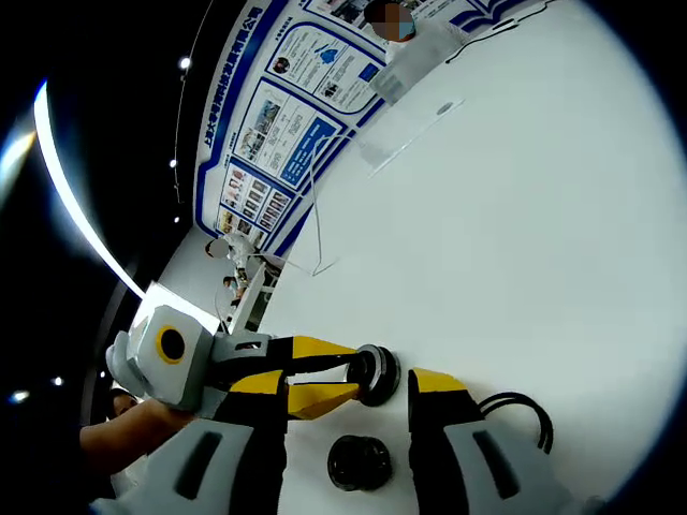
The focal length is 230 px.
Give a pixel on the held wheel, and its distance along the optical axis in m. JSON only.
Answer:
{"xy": [376, 371], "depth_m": 0.132}

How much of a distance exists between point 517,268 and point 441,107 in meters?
0.37

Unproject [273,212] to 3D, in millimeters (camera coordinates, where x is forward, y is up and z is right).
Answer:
(3219, 791, -1119)

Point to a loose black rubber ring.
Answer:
(519,414)

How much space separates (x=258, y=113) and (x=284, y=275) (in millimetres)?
2191

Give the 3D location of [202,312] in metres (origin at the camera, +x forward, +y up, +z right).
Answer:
(3.411, -0.844, -2.604)

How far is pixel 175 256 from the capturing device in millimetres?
3437

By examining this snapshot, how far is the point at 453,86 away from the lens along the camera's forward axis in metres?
0.32

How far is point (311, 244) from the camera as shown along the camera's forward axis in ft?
1.91

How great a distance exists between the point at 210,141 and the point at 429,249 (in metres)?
3.21

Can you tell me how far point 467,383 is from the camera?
95mm

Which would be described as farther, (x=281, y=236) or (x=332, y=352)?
(x=281, y=236)

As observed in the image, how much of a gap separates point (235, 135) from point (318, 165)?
1121mm

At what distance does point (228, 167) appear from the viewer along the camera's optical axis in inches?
102.25

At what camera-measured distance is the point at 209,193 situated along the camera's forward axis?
3.07m

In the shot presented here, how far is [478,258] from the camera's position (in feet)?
0.43

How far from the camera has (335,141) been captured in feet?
6.88

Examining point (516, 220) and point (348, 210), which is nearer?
point (516, 220)
